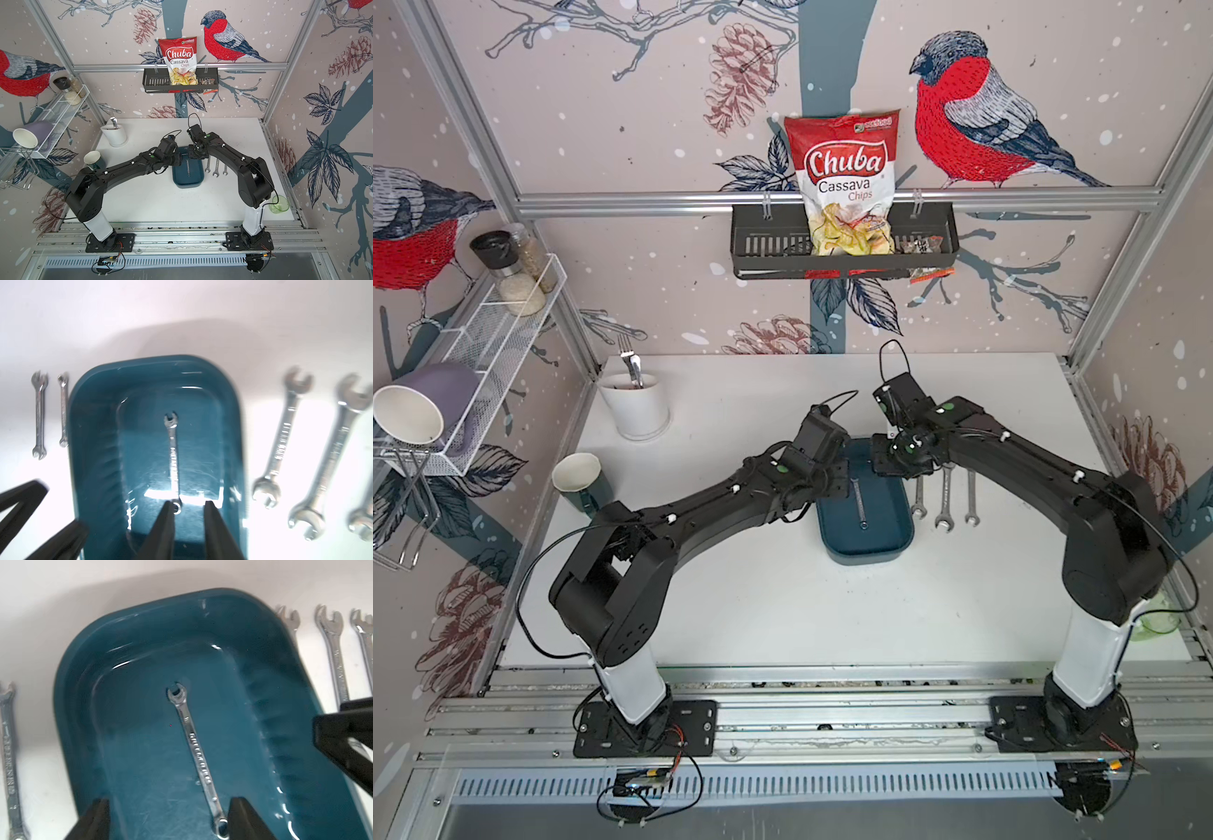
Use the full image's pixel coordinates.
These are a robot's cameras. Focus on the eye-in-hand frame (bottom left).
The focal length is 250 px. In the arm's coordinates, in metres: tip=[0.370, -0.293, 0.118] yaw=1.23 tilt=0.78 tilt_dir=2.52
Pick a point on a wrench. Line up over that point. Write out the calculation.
Wrench: pixel (197, 753)
Spot straight below the gripper: (137, 774)
Gap right in the image: about 0.048 m
Gap up in the image: about 0.013 m
Image right, in the arm's axes = (cos(yaw), sin(yaw)) = (cos(1.23), sin(1.23)) = (0.334, 0.942)
Image up, in the arm's axes = (-sin(yaw), cos(yaw)) = (-0.942, 0.334)
Move = gap right * image right + gap up * image up = 0.048 * (0.334, 0.942) + 0.013 * (-0.942, 0.334) = (0.004, 0.050) m
New position = tip + move = (0.370, -0.293) + (0.004, 0.050) = (0.374, -0.243) m
Length of the move = sqrt(0.004^2 + 0.050^2) = 0.050 m
Lined up to begin with (within 0.02 m)? 0.050 >= 0.02, so no
